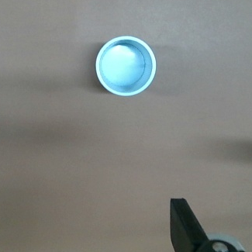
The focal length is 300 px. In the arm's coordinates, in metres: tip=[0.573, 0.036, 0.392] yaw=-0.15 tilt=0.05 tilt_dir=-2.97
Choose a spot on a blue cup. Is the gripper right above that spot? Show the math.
Blue cup: at (126, 66)
Going straight down, the gripper lands at: (103, 99)
Error right in the image ≈ 0.042 m
Error up in the image ≈ 0.061 m
Image right, in the arm's axes = (cos(yaw), sin(yaw)) = (cos(-0.15), sin(-0.15)) = (0.989, -0.149)
Image up, in the arm's axes = (-sin(yaw), cos(yaw)) = (0.149, 0.989)
Move = error right × image right + error up × image up = 0.042 × (0.989, -0.149) + 0.061 × (0.149, 0.989) = (0.051, 0.054) m
New position = tip + move = (0.573, 0.036) + (0.051, 0.054) = (0.624, 0.090) m
Distance to move = √(0.051² + 0.054²) = 0.074 m
Lined up (within 0.02 m)? 0.074 ≥ 0.02, so no
